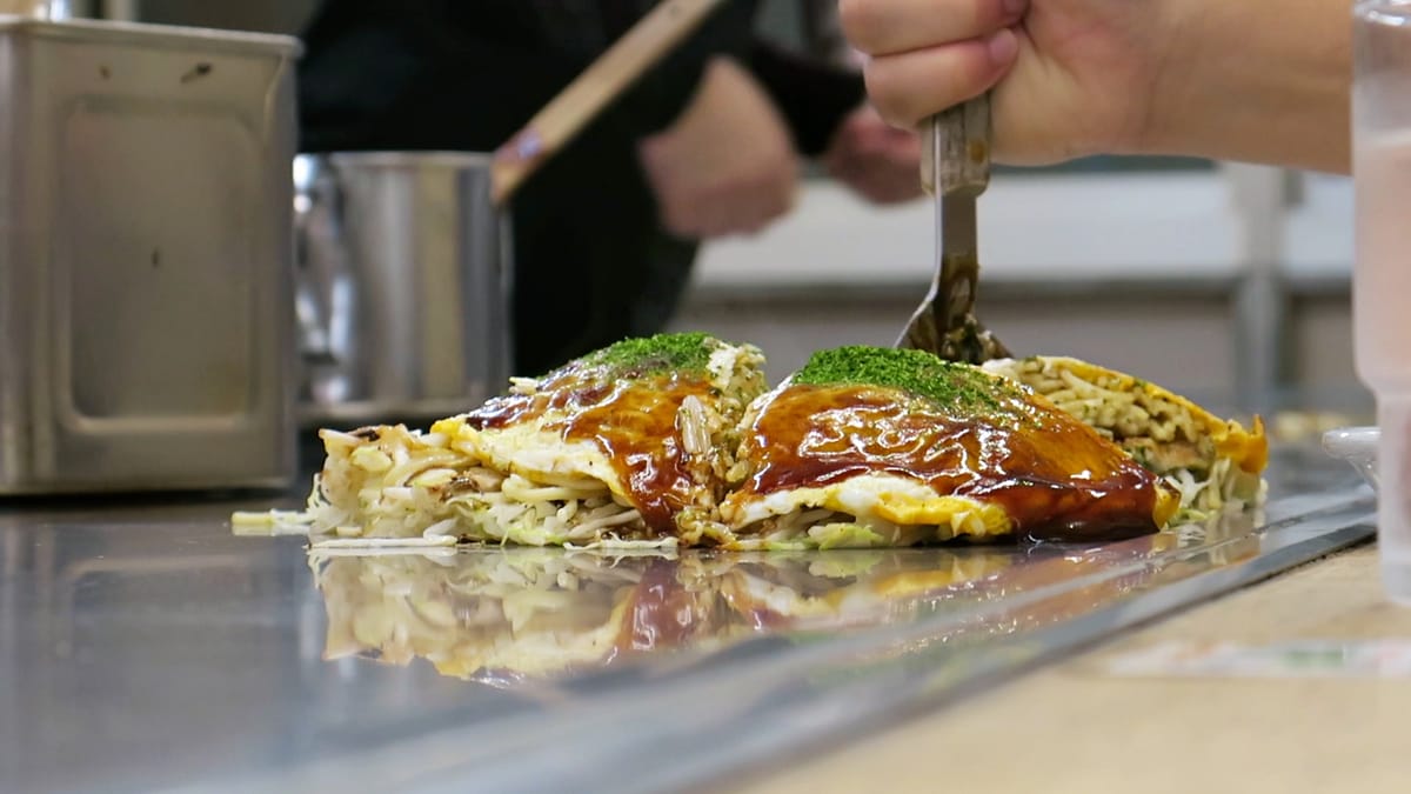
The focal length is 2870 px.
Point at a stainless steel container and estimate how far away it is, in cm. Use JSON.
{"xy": [400, 286], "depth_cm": 118.0}
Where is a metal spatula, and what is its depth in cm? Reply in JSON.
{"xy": [955, 237], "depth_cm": 76.0}
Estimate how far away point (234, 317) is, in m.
0.902
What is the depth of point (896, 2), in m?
0.795
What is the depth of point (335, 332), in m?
1.181
